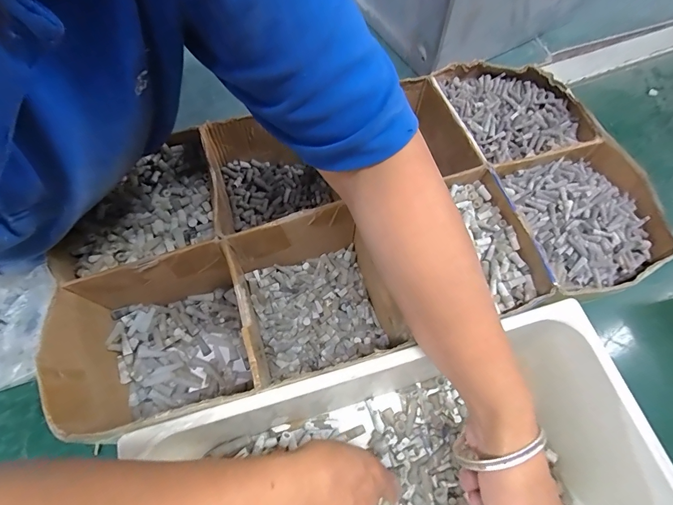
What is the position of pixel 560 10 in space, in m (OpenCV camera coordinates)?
(0.349, -0.375, 0.564)

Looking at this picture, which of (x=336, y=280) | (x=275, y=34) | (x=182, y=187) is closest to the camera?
(x=275, y=34)

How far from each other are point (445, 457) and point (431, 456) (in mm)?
12

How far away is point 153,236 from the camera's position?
1.073 ft

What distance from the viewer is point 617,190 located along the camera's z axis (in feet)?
1.119

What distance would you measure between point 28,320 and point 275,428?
0.296m

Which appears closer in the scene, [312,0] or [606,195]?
[312,0]

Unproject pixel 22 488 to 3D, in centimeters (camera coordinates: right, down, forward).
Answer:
(-14.0, 10.5, 16.0)

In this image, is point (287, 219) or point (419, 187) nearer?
point (419, 187)

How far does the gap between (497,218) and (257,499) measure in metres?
0.290

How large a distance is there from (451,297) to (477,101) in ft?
0.890

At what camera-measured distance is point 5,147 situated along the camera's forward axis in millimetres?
174

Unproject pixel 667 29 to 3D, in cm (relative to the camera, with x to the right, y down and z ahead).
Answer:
(52.5, -35.3, 57.3)

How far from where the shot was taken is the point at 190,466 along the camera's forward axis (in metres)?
0.213

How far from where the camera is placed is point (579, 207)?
0.329 meters

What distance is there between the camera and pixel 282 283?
0.373 metres

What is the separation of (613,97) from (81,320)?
0.737m

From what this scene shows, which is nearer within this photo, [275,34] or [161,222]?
[275,34]

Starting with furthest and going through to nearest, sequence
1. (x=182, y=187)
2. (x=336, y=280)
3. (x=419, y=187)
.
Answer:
(x=336, y=280) → (x=182, y=187) → (x=419, y=187)

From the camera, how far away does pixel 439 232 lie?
0.726ft

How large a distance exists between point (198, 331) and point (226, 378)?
0.185 ft

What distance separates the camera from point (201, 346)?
0.369m

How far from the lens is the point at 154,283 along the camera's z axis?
0.330 m
